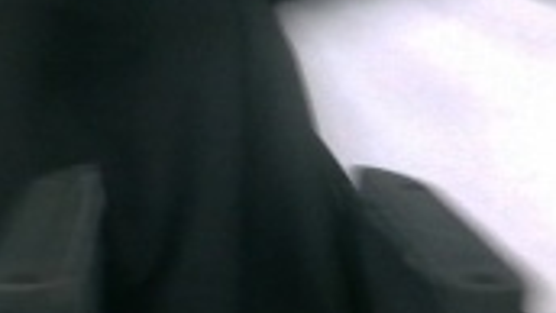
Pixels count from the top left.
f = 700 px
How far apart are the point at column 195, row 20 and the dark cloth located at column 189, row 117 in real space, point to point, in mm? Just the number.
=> 20
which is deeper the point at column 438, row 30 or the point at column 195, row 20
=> point at column 438, row 30
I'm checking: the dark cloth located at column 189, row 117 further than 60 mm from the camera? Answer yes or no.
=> yes
